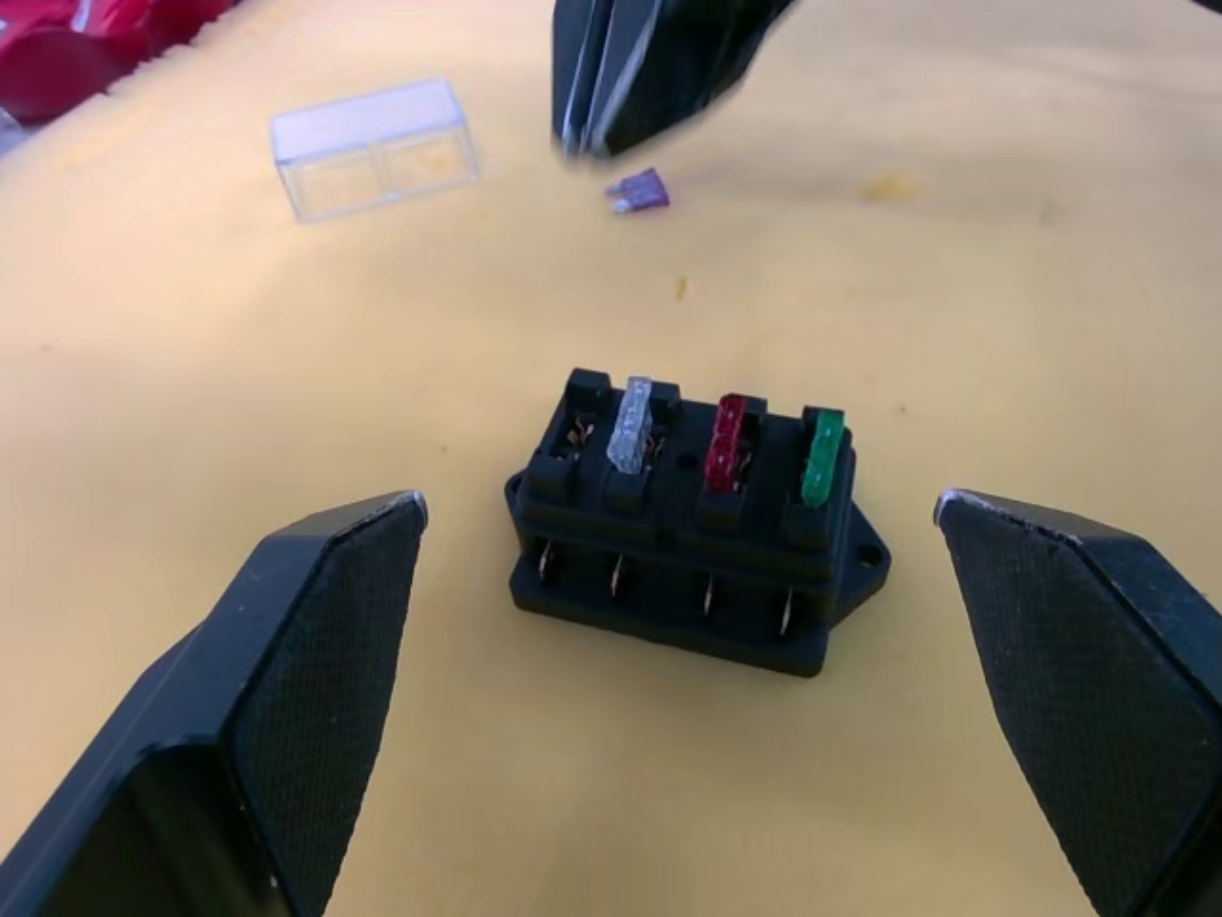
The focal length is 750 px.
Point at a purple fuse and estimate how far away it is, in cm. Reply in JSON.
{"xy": [642, 190], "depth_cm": 25.3}
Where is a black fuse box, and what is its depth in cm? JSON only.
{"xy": [688, 528], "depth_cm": 13.4}
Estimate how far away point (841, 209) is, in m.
0.240
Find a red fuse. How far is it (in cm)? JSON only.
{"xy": [730, 438], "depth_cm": 13.2}
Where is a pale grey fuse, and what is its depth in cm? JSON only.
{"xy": [631, 423], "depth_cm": 13.6}
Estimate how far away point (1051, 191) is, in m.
0.238
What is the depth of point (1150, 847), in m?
0.062
